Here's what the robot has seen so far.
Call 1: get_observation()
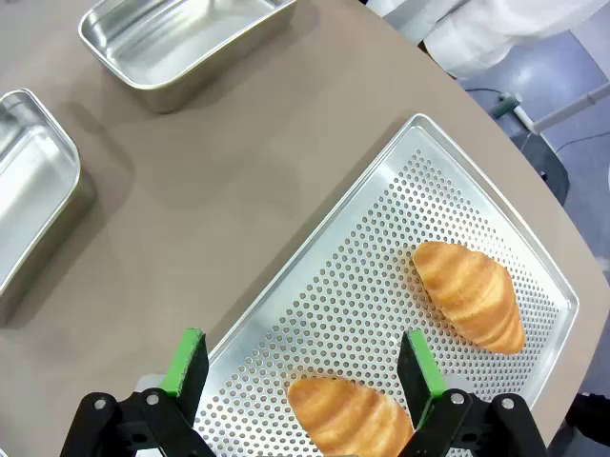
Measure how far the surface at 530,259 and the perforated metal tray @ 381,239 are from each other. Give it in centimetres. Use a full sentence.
The surface at 530,259 and the perforated metal tray @ 381,239 sit about 18cm from each other.

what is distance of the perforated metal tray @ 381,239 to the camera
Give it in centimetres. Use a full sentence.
Along the camera's viewing axis, the perforated metal tray @ 381,239 is 28cm out.

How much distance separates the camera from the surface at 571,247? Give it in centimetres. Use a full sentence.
The surface at 571,247 has a depth from the camera of 34cm.

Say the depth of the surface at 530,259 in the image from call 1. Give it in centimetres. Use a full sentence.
The scene depth at the surface at 530,259 in the image from call 1 is 32cm.

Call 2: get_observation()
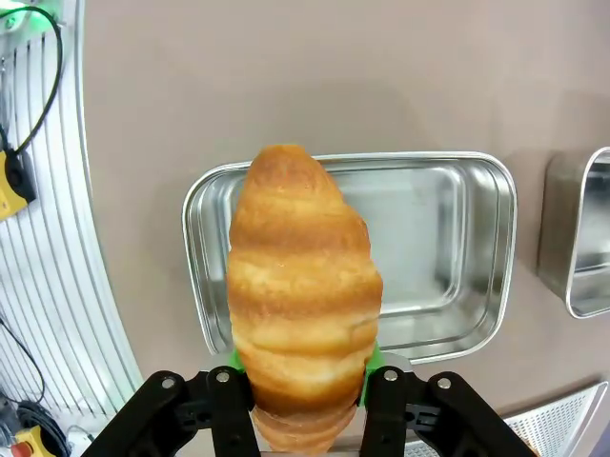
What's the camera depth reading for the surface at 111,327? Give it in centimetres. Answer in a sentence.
The camera's distance to the surface at 111,327 comes out to 41cm.

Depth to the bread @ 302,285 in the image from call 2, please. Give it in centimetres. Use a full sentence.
Measured from the camera, the bread @ 302,285 in the image from call 2 is 10cm away.

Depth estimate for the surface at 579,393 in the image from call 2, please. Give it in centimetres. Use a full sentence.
Measured from the camera, the surface at 579,393 in the image from call 2 is 28cm away.

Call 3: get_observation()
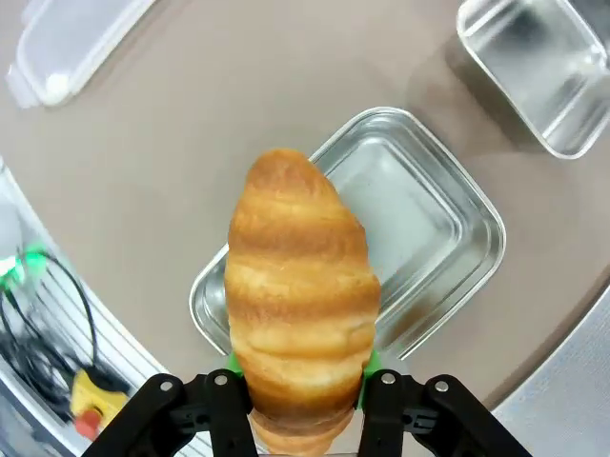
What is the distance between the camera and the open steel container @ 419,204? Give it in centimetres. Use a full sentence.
The camera is separated from the open steel container @ 419,204 by 24cm.

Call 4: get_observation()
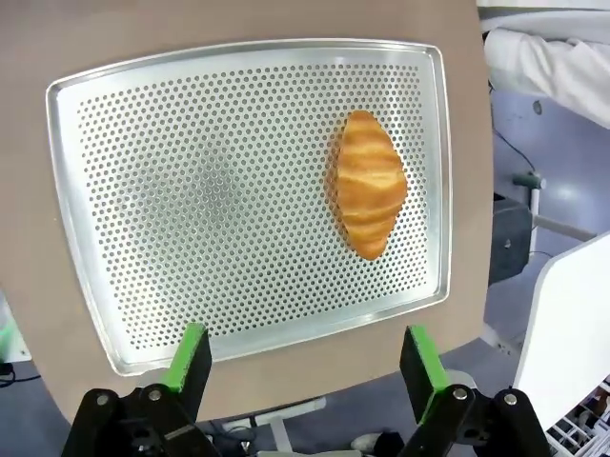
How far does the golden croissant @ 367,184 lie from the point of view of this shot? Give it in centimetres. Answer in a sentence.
The camera's distance to the golden croissant @ 367,184 comes out to 30cm.

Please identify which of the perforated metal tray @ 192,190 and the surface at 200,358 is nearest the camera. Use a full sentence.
In this photo, of the perforated metal tray @ 192,190 and the surface at 200,358, the one closer to the camera is the surface at 200,358.

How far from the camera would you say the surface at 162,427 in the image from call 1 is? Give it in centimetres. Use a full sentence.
Seen from the camera, the surface at 162,427 in the image from call 1 lies at a depth of 7cm.

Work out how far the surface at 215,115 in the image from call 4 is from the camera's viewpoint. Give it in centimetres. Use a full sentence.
The scene depth at the surface at 215,115 in the image from call 4 is 29cm.

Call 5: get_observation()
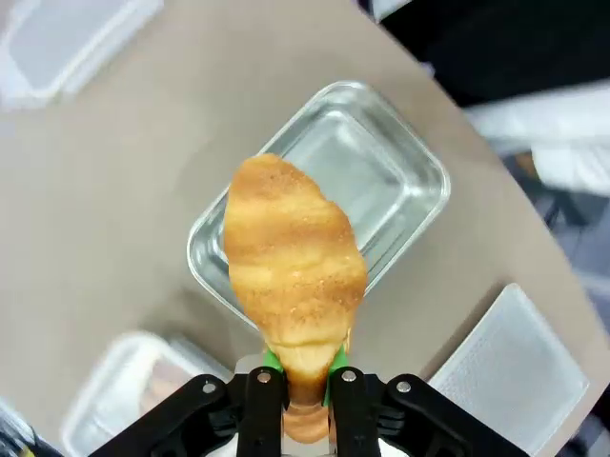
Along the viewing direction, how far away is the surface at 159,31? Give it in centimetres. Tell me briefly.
The surface at 159,31 lies at roughly 26cm from the camera.

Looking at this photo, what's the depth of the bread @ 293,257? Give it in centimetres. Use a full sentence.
Relative to the camera, the bread @ 293,257 sits at a depth of 11cm.

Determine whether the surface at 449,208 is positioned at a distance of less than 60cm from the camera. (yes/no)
Yes

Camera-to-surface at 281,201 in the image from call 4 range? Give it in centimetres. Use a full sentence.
The surface at 281,201 in the image from call 4 sits 33cm from the camera.

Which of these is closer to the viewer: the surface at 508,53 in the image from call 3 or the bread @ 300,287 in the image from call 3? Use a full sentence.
Between the surface at 508,53 in the image from call 3 and the bread @ 300,287 in the image from call 3, the lens is nearest to the bread @ 300,287 in the image from call 3.

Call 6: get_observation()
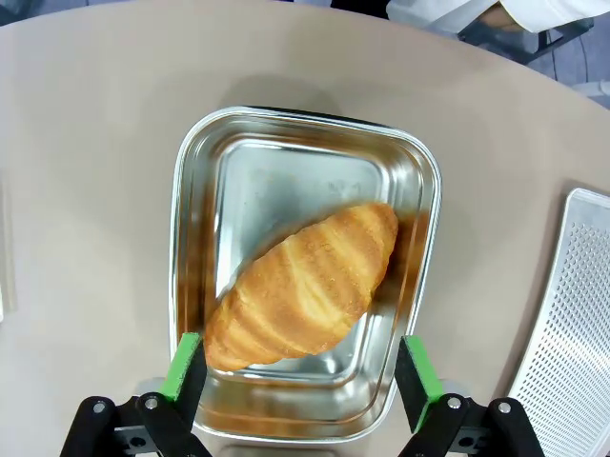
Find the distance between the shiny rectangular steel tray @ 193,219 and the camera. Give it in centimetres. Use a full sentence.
Measured from the camera, the shiny rectangular steel tray @ 193,219 is 18cm away.

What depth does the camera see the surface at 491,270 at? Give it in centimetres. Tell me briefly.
The surface at 491,270 lies at roughly 23cm from the camera.

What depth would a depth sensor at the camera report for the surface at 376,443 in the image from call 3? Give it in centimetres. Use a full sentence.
The z-distance from the camera to the surface at 376,443 in the image from call 3 is 8cm.

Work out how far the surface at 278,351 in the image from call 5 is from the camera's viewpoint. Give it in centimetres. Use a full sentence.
The image puts the surface at 278,351 in the image from call 5 at a depth of 11cm.

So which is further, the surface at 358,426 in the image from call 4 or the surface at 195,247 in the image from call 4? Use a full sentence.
Between the surface at 358,426 in the image from call 4 and the surface at 195,247 in the image from call 4, the more distant from the lens is the surface at 358,426 in the image from call 4.

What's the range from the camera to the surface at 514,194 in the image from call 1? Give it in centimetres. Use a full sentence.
The depth of the surface at 514,194 in the image from call 1 is 33cm.

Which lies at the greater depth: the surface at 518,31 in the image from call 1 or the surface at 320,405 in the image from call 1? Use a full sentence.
Seen from the camera, of the surface at 518,31 in the image from call 1 and the surface at 320,405 in the image from call 1 the further one is the surface at 518,31 in the image from call 1.

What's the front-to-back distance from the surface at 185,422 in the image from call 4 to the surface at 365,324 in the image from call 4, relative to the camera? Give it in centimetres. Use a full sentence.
Subtracting the depth of the surface at 185,422 in the image from call 4 from that of the surface at 365,324 in the image from call 4 gives 30cm.

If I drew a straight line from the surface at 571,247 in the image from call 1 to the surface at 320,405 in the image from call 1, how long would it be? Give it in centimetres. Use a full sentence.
The distance from the surface at 571,247 in the image from call 1 to the surface at 320,405 in the image from call 1 is 36cm.

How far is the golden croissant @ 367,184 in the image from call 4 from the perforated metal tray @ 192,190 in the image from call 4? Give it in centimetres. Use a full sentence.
The direct distance between the golden croissant @ 367,184 in the image from call 4 and the perforated metal tray @ 192,190 in the image from call 4 works out to 16cm.

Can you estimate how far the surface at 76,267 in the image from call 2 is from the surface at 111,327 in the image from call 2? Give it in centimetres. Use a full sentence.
Between the surface at 111,327 in the image from call 2 and the surface at 76,267 in the image from call 2, the distance is 9cm.

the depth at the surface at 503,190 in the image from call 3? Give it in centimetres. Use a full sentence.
From where the picture was taken, the surface at 503,190 in the image from call 3 is about 23cm away.

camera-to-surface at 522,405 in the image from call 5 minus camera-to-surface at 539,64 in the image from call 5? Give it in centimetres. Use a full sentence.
With the surface at 539,64 in the image from call 5 set to zero depth, the surface at 522,405 in the image from call 5 sits at 12cm.

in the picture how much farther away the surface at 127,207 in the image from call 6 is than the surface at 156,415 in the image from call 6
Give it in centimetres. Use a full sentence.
The distance from the camera to the surface at 127,207 in the image from call 6 exceeds that to the surface at 156,415 in the image from call 6 by 12cm.

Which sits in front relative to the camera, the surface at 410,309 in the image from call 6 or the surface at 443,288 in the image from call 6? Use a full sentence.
Of the surface at 410,309 in the image from call 6 and the surface at 443,288 in the image from call 6, the camera is closer to the surface at 410,309 in the image from call 6.

